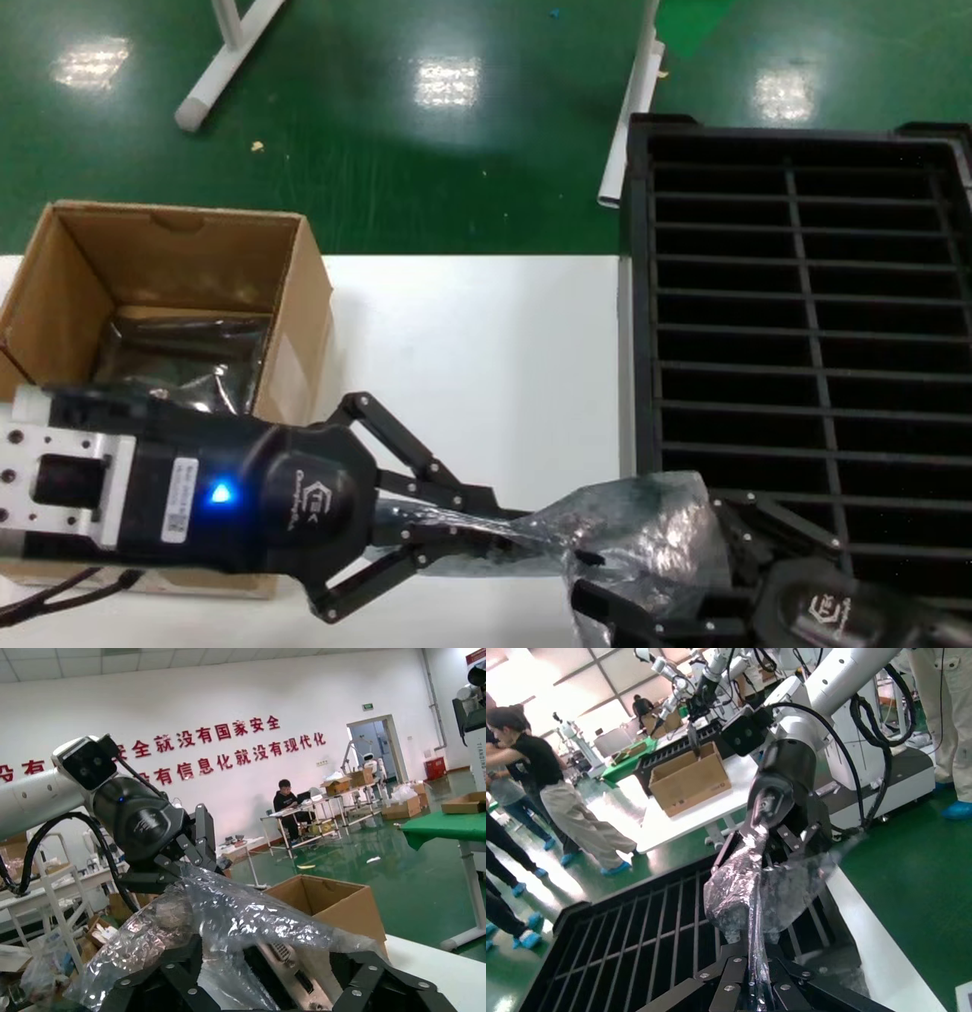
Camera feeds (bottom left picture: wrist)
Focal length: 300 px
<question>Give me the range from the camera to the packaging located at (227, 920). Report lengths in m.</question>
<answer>0.18</answer>
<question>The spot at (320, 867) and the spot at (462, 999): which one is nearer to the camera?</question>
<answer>spot at (462, 999)</answer>
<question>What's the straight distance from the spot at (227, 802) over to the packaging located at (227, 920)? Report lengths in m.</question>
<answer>5.09</answer>
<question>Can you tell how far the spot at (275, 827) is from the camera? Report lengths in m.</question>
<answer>5.45</answer>
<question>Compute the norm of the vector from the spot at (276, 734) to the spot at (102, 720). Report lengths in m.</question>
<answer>2.97</answer>
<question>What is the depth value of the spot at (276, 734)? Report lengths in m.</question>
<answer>5.55</answer>
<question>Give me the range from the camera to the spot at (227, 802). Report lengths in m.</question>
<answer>5.23</answer>
